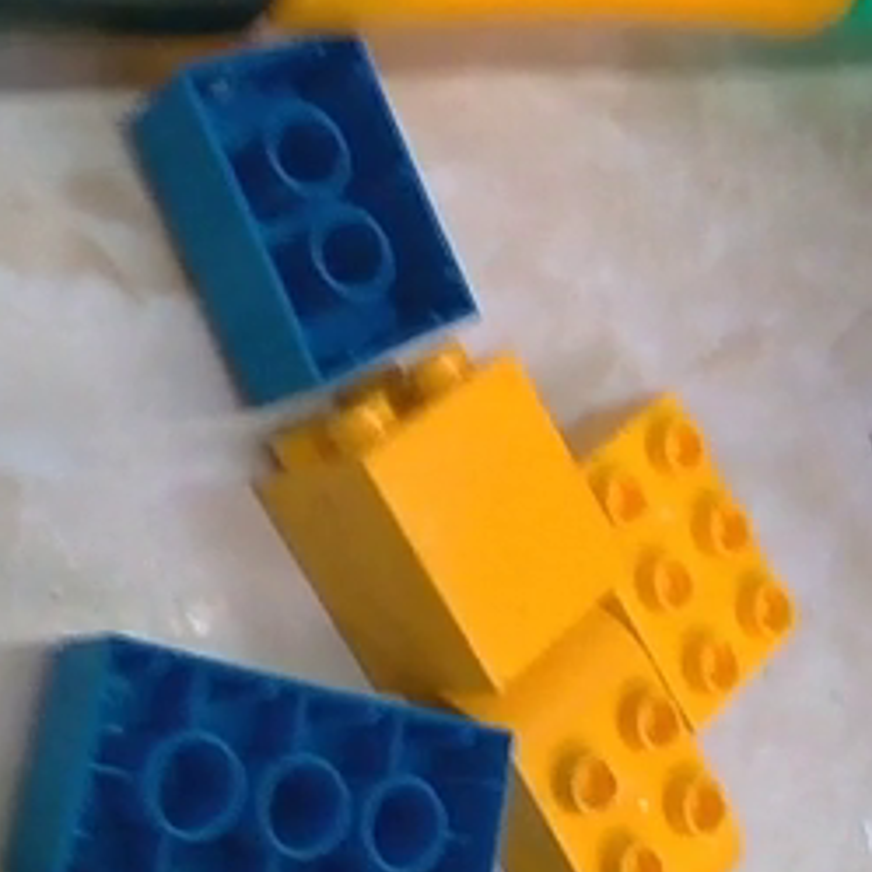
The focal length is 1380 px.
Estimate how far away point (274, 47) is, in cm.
19.6
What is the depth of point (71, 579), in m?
0.193
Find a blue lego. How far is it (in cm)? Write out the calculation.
Location: (271, 152)
Opposite edges: (232, 57), (364, 366)
Span in the image = sqrt((364 - 232)**2 + (366 - 57)**2) = 336 px
True span ~ 4.8 cm
Depth = focal length * true span / span in the image = 1380 * 4.8 / 336 = 19.7 cm
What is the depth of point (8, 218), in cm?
19.6
